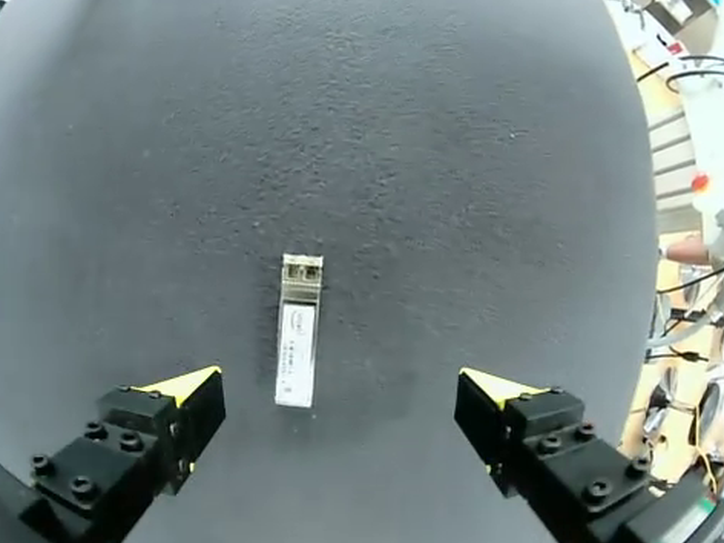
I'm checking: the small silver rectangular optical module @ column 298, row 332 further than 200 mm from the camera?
No
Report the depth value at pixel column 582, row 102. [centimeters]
It's 13.4 cm away.
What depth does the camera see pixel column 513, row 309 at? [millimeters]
The camera is 124 mm from pixel column 513, row 309.
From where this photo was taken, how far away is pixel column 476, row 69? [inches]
About 5.0 in.
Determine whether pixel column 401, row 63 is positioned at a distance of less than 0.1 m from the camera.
No
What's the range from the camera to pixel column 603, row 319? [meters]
About 0.131 m from the camera.
